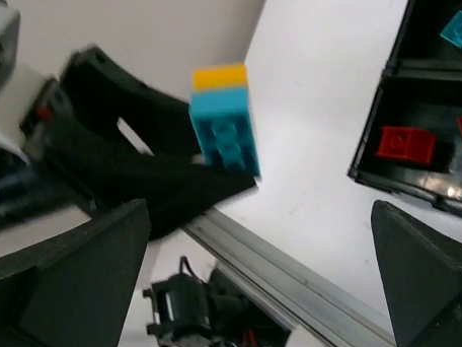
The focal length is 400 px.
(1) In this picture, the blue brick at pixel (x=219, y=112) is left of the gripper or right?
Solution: Left.
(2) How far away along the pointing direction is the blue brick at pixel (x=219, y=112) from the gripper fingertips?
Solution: 7.3 cm.
